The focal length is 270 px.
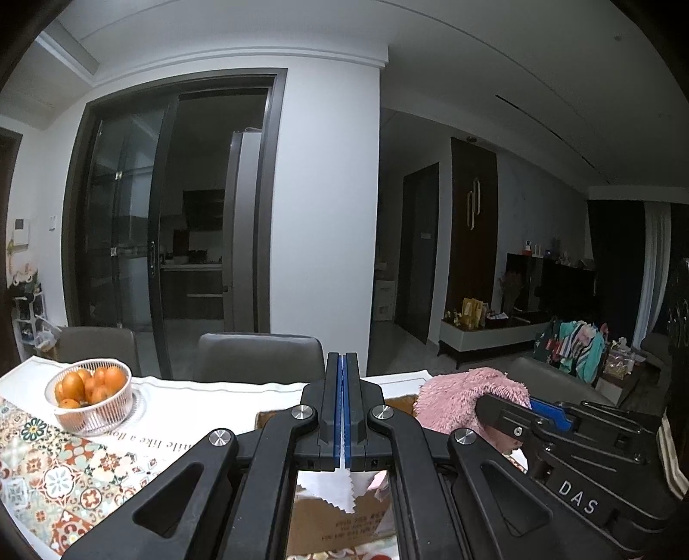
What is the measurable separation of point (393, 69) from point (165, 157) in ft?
5.782

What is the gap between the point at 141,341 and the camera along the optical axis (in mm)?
1366

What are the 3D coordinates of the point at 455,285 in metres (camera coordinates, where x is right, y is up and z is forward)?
(1.152, 0.074, 2.513)

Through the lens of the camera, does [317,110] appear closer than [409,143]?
Yes

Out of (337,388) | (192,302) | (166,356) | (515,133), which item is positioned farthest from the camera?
(192,302)

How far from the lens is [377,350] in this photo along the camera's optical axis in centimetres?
276.4

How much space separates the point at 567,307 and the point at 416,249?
7.790 feet

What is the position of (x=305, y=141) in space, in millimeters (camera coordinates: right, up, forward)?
(-196, 834, 1285)

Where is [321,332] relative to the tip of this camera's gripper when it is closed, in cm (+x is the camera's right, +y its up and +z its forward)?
(-11.5, -19.0, 138.2)

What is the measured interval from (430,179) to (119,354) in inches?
124.76

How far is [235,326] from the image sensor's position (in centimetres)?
157.4

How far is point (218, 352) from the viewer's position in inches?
25.84

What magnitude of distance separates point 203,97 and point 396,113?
68.32 inches

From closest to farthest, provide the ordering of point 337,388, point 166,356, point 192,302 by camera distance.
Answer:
point 337,388, point 166,356, point 192,302

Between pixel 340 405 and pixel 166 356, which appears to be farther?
pixel 166 356

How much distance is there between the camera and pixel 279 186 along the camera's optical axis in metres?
1.305

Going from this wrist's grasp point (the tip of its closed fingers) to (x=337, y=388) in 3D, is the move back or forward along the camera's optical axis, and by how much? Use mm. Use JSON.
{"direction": "back", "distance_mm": 31}

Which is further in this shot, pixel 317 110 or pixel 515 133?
pixel 515 133

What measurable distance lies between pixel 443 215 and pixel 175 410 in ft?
9.052

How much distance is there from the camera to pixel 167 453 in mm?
334

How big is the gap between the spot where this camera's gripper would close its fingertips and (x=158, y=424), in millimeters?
526

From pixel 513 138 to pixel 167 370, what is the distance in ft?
12.699

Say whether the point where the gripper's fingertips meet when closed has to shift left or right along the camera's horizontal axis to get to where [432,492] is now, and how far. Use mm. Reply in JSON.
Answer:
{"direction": "right", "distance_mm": 22}

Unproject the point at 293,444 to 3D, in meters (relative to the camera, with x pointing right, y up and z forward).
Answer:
(-0.014, -0.045, 0.069)

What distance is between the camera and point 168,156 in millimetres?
1188

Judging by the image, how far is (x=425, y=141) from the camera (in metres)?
2.629

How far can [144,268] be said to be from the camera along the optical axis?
1.304m
